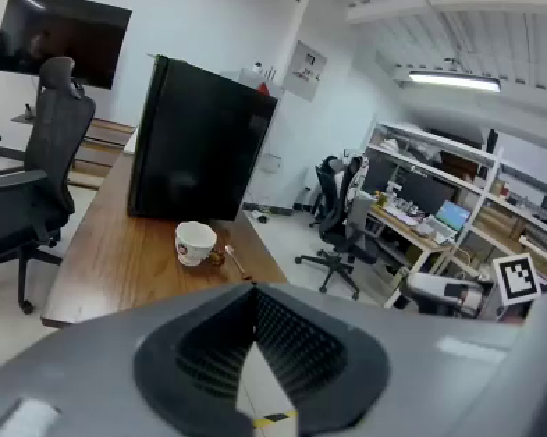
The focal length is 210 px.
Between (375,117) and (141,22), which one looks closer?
(141,22)

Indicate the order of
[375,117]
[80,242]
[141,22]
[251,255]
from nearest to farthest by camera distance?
[80,242], [251,255], [141,22], [375,117]

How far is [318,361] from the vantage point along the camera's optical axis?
0.08 metres

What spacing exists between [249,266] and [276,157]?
2047mm

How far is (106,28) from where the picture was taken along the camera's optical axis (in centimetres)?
92.6

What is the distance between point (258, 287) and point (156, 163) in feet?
1.84

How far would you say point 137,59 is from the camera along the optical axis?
1.37m

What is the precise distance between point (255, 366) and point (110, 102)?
2.32 m

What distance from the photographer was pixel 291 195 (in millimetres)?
2916

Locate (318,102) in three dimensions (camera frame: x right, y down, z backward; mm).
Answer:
(587, -1420, -2354)

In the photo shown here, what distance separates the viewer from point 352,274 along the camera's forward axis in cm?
228.6

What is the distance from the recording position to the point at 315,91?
2251 millimetres

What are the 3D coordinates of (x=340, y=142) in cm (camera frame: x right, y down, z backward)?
(99.5, -107.7, -289.8)

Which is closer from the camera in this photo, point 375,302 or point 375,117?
point 375,302

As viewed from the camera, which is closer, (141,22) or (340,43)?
(141,22)

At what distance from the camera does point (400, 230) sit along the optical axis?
6.317 ft

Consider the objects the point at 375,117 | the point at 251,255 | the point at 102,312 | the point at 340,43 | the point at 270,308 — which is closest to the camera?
the point at 270,308

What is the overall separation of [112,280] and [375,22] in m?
3.43

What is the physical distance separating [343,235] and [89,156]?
8.395 ft

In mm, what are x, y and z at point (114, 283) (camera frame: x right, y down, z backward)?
(-332, 152, -377)

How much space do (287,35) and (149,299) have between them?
2742 millimetres

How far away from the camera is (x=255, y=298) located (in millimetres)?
109

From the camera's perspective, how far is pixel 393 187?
2.59 meters
